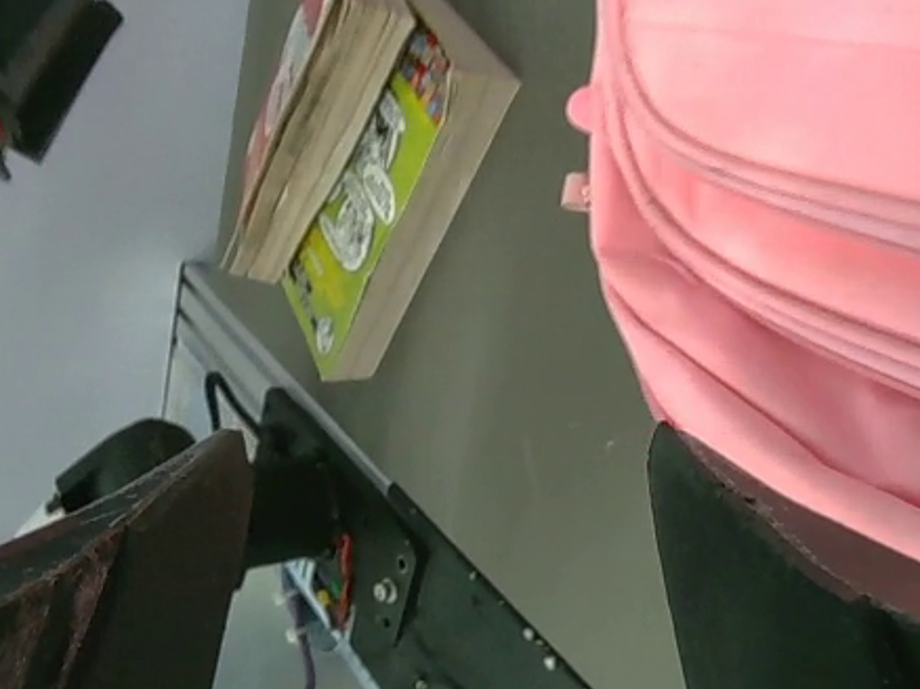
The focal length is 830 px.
Distance, please: fingertips to the bag seen at <858, 108>. Give it in inches. Roughly is fine.
Answer:
4 in away.
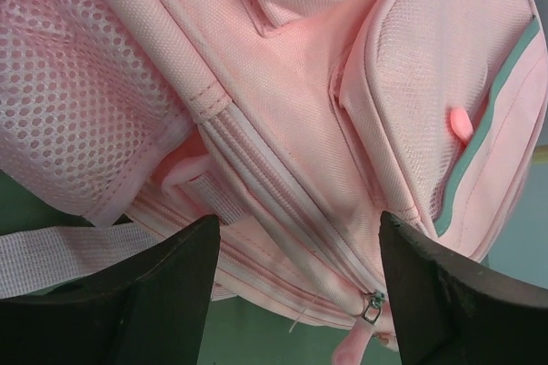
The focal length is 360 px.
Distance, please: fingertips to the bag seen at <289, 98>. Give it in inches. Roughly is fine.
Answer:
2 in away.
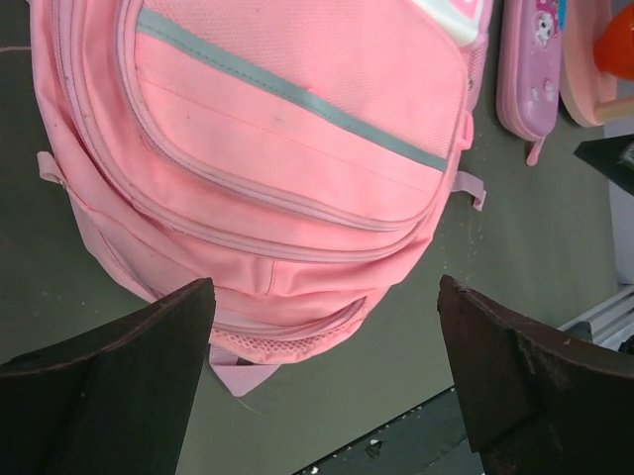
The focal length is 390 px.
Distance, please: fingertips to the bag seen at <267, 148>. Give it in inches. Roughly is fine.
Answer:
4 in away.
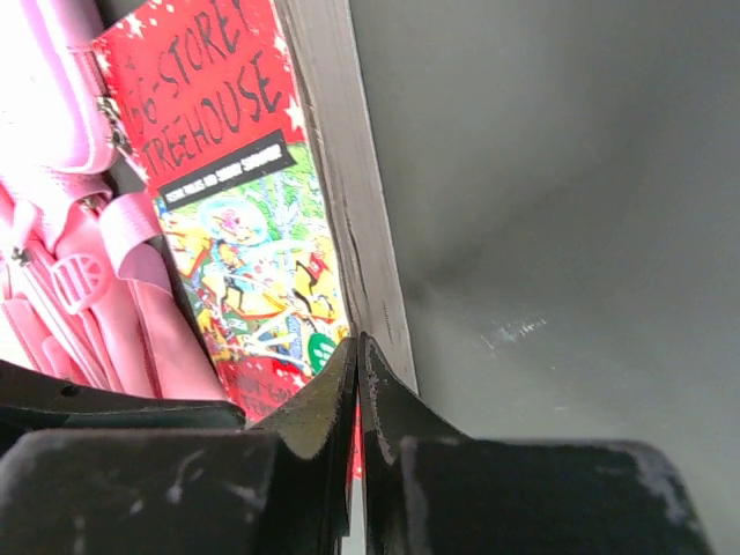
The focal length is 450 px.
Distance, please: fingertips to the pink plastic buckle seen at <81, 278>. Give it in inches. Roughly is fine.
Answer:
9 in away.
